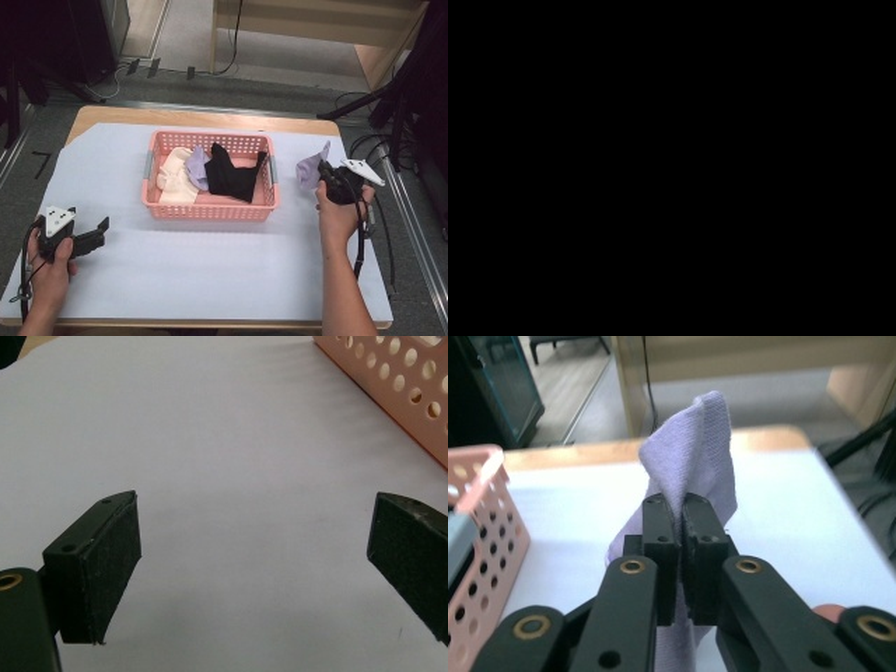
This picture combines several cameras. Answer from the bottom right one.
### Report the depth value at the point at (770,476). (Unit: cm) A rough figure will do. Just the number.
28

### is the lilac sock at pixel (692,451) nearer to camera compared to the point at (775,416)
Yes.

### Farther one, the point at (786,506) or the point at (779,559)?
point at (786,506)

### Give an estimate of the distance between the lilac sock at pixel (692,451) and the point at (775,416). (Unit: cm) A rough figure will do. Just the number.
174

